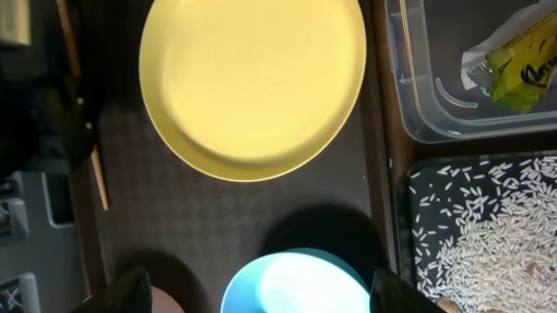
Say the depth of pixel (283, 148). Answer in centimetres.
Pixel (283, 148) sits 28 cm from the camera.
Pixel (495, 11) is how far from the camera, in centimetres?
The camera is separated from pixel (495, 11) by 23 cm.
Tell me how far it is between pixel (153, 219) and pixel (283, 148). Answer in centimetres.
distance from pixel (153, 219) to pixel (283, 148) is roughly 15 cm
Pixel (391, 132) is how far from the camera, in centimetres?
The camera sees pixel (391, 132) at a depth of 26 cm.
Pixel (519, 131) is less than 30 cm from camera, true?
Yes
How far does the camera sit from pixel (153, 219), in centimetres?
From where the picture was taken, pixel (153, 219) is about 33 cm away.
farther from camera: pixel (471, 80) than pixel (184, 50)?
No
